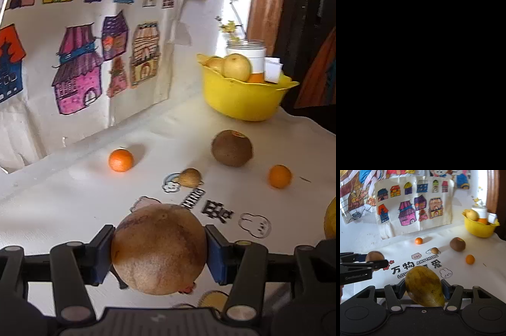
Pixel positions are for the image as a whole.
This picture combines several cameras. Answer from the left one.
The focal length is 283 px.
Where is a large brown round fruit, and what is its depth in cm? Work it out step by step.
Position in the image: (232, 148)
Edge pixels: (231, 130), (231, 167)
Span in pixels = 167 − 130 = 37 px
Actual span ≈ 5.6 cm
Depth = focal length × actual span ÷ span in pixels = 283 × 5.6 ÷ 37 = 42.8 cm
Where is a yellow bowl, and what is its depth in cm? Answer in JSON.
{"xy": [245, 95], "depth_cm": 49.9}
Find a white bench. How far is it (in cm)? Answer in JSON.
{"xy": [65, 196], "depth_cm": 32.6}
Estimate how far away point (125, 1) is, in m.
0.341
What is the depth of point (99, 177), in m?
0.366
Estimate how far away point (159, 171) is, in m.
0.394
